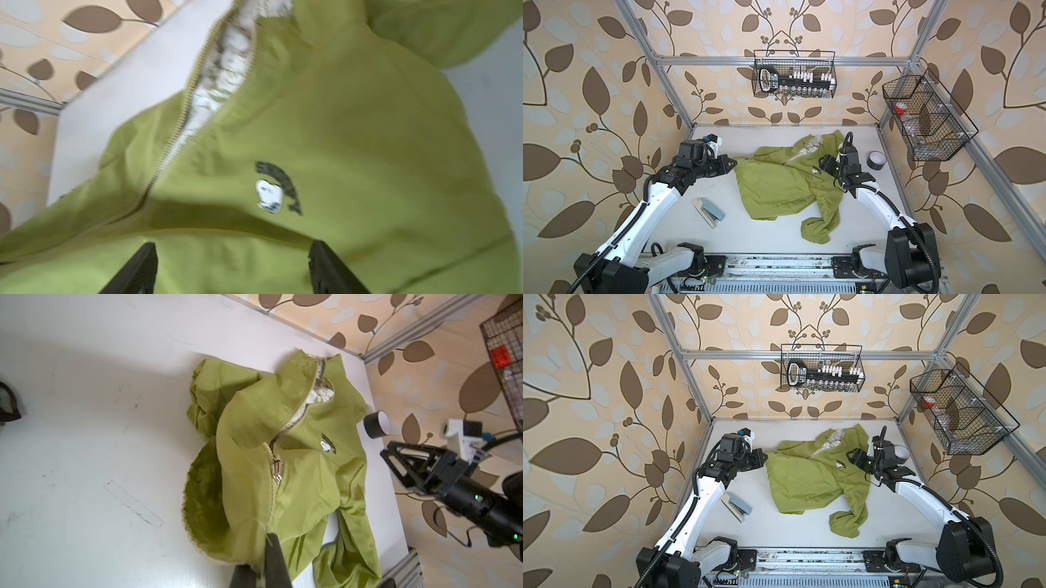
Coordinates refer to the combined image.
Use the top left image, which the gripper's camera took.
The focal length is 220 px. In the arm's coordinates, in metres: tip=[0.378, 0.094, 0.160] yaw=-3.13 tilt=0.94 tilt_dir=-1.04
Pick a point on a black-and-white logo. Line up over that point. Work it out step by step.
Black-and-white logo: pixel (269, 196)
Going straight down, the gripper lands at: (307, 230)
Error right in the image ≈ -0.033 m
Error up in the image ≈ 0.024 m
Image right, in the arm's axes = (cos(yaw), sin(yaw)) = (cos(-3.13), sin(-3.13)) = (-1.000, -0.012)
Image up, in the arm's axes = (-sin(yaw), cos(yaw)) = (0.012, -1.000)
Move = error right · image right + error up · image up = -0.033 · (-1.000, -0.012) + 0.024 · (0.012, -1.000) = (0.033, -0.024) m
New position = tip + move = (0.378, 0.094) + (0.033, -0.024) = (0.411, 0.070) m
Length of the move = √(0.033² + (-0.024)²) = 0.041 m
Already lined up (within 0.02 m)? 0.041 ≥ 0.02, so no
